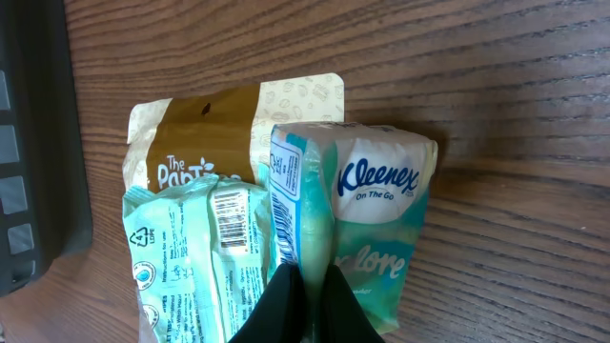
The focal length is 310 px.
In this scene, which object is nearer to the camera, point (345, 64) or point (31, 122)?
point (345, 64)

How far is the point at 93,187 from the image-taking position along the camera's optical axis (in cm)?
26.5

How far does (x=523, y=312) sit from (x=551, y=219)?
36 mm

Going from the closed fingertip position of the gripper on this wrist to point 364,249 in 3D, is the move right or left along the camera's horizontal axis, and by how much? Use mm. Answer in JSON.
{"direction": "right", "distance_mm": 19}

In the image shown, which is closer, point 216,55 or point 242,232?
point 242,232

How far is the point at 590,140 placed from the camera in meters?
0.094

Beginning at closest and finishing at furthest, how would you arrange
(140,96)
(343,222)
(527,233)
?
(343,222), (527,233), (140,96)

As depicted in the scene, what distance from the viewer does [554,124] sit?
9.8cm

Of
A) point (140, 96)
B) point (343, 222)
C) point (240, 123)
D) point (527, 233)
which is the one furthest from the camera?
point (140, 96)

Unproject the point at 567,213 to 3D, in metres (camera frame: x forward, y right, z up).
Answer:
(0.100, 0.085, -0.014)

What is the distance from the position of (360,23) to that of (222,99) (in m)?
0.081

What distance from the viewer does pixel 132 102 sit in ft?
0.705

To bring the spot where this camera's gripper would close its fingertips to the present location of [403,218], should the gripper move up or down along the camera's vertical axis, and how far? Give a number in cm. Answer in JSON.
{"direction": "up", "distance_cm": 1.9}

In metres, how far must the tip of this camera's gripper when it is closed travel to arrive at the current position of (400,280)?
0.036

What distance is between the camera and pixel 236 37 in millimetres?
158

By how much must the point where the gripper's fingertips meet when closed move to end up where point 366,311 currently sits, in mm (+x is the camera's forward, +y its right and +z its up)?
(11, 22, -14)

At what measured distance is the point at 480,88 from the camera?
0.107m

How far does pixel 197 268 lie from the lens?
135mm

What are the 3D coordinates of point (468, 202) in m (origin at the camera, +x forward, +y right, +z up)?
(0.115, 0.060, -0.011)

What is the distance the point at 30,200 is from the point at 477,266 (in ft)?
0.945

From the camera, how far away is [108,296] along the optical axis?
28.7 centimetres

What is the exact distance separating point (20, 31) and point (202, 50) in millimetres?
148

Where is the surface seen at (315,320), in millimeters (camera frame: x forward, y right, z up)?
(83, 2, -40)

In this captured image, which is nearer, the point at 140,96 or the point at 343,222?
the point at 343,222

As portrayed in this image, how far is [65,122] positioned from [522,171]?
1.004 ft

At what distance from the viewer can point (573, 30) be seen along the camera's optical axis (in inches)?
3.62
